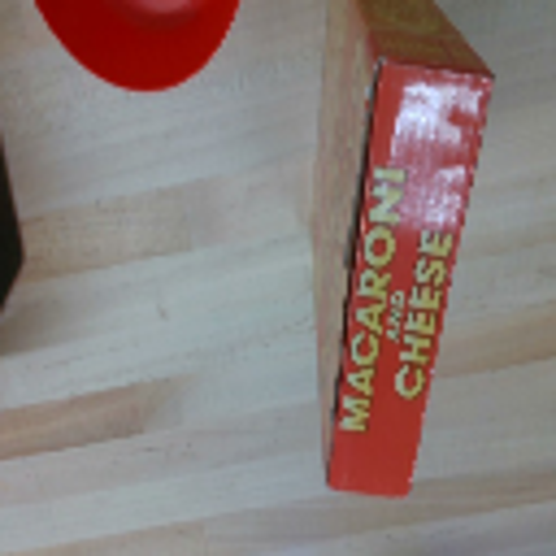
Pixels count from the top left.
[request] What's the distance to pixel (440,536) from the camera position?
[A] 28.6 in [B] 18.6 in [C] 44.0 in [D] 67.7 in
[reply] [B]
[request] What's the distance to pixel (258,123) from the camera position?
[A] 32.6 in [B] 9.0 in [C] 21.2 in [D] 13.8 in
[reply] [D]
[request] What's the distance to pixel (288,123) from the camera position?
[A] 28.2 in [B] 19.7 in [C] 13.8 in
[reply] [C]
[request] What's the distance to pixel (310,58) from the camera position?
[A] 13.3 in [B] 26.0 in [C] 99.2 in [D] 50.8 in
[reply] [A]
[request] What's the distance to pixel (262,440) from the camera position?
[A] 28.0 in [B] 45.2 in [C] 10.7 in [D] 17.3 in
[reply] [D]
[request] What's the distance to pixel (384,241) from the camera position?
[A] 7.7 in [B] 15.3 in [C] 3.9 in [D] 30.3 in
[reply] [A]
